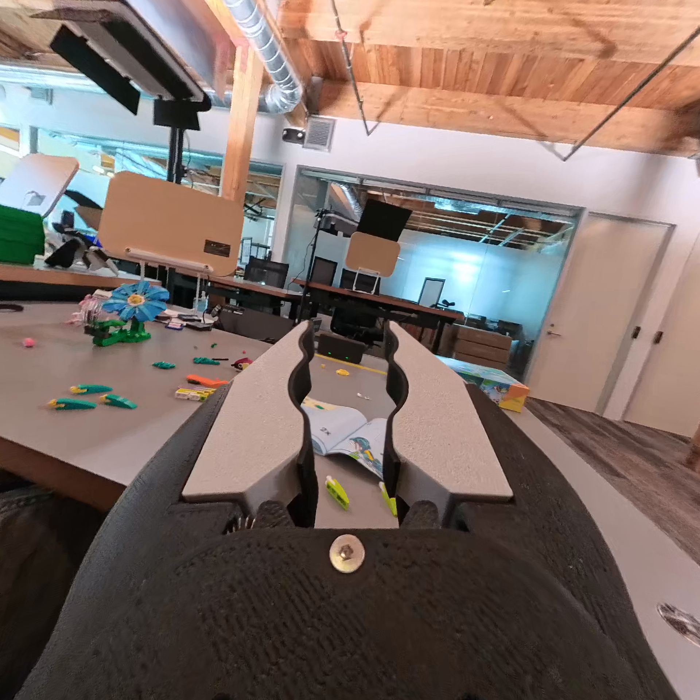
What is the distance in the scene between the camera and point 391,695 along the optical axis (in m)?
0.04

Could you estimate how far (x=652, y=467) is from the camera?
241.8cm

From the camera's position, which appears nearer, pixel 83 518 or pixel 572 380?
pixel 83 518

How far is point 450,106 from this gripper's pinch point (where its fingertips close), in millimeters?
4663

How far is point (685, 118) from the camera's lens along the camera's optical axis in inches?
122.89

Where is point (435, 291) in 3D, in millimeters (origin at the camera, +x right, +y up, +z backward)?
(786, 537, -2712)

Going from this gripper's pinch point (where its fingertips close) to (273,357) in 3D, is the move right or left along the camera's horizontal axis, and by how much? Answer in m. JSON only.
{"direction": "left", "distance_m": 0.028}

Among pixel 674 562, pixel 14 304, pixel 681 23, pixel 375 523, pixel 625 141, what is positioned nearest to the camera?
pixel 375 523

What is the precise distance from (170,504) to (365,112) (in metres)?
4.84

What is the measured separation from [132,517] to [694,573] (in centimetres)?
46.4

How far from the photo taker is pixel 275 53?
251.3 cm

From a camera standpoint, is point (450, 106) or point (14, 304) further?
point (450, 106)

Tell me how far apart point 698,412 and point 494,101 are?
4.49 metres

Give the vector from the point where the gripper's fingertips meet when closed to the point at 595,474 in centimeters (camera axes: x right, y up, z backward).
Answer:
(37.0, -20.0, -28.8)

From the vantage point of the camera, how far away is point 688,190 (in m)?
3.28

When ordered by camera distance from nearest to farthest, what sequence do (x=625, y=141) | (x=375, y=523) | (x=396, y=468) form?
(x=396, y=468) → (x=375, y=523) → (x=625, y=141)

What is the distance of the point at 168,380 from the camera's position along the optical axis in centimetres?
44.5

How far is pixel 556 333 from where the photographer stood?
3.83m

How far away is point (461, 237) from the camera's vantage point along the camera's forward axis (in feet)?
13.36

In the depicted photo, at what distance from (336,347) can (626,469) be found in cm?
275.7

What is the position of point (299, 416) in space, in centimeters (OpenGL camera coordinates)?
(-1.4, -1.9, -8.2)

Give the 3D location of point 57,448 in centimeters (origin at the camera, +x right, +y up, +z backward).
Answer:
(-25.8, -8.7, -25.9)

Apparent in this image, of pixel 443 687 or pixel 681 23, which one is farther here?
pixel 681 23

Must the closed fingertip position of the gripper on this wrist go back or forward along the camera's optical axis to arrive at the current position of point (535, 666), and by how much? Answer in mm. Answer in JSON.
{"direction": "back", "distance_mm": 114}

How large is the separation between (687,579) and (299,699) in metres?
0.42

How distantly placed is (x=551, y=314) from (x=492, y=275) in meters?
0.90

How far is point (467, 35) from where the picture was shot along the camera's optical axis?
7.918 ft
